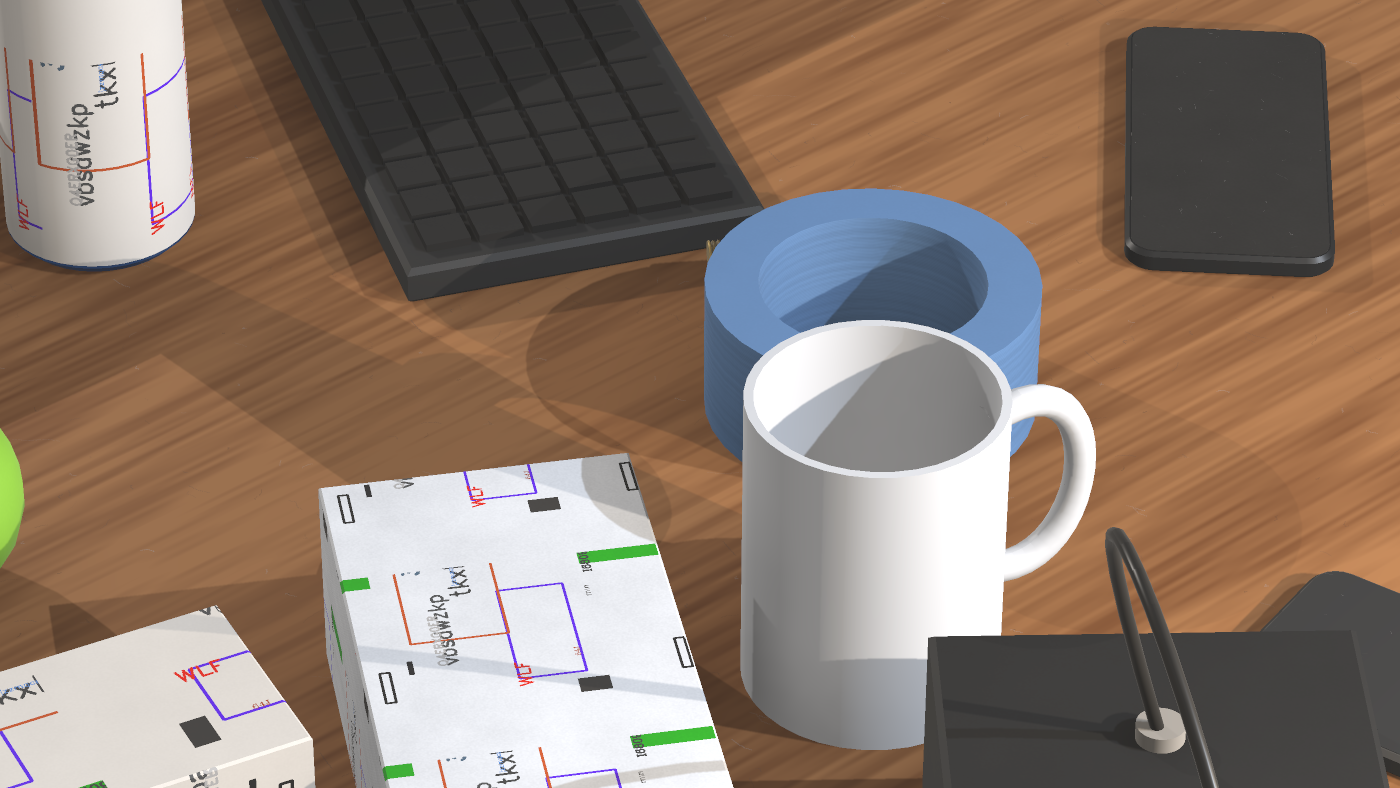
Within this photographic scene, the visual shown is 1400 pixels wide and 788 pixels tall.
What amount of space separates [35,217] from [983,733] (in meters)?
0.467

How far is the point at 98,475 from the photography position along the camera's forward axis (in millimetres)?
1665

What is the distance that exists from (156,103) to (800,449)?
0.953 feet

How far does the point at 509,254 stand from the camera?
5.733 ft

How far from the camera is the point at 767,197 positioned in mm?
1800

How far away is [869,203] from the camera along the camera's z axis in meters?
1.711

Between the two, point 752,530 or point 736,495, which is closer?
point 752,530

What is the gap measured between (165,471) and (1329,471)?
383 mm

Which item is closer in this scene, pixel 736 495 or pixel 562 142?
pixel 736 495

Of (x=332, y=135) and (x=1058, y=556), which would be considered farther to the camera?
(x=332, y=135)

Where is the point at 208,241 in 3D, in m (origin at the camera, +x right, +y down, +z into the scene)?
(-0.172, -0.053, 1.776)

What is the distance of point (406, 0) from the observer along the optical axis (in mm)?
1880

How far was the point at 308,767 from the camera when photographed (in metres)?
1.446

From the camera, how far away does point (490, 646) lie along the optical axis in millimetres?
1488

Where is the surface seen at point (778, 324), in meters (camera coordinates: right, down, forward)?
(0.026, -0.023, 1.653)

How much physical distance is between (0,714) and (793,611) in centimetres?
24.5

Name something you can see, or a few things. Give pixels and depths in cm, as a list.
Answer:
- mug (882, 537): 150.5 cm

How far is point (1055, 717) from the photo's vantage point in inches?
56.85
